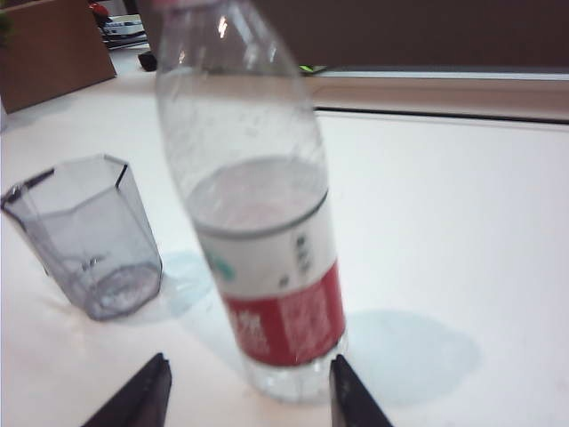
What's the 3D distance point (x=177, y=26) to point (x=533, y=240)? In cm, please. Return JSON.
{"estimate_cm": 29}
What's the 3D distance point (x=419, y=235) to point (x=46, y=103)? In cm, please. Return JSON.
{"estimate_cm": 87}
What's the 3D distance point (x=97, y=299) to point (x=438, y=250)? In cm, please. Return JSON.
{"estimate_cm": 26}
